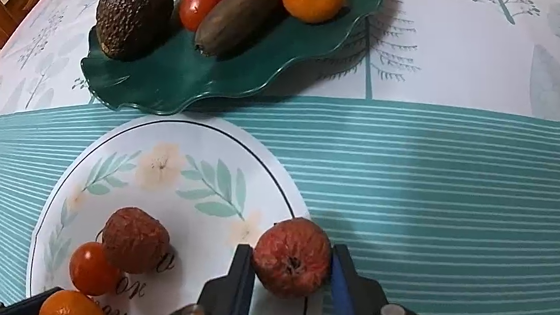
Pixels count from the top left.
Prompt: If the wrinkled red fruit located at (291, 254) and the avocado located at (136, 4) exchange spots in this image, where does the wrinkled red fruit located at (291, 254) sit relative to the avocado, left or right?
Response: Left.

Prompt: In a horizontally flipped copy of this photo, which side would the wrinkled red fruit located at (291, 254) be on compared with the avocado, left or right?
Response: Left.

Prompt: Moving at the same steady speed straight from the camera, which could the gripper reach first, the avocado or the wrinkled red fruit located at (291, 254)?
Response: The wrinkled red fruit.

